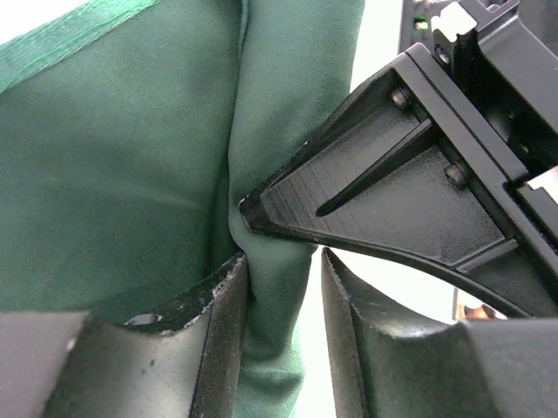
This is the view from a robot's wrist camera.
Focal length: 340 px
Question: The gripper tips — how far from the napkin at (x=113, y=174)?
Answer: 75 mm

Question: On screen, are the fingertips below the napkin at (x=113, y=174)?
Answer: yes

